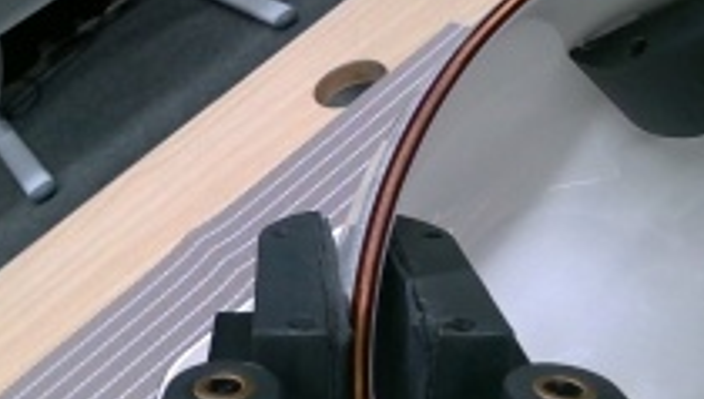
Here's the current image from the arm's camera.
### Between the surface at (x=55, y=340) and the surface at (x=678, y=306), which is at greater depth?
The surface at (x=55, y=340)

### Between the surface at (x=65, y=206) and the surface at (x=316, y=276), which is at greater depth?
The surface at (x=65, y=206)

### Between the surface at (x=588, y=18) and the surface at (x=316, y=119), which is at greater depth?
The surface at (x=316, y=119)

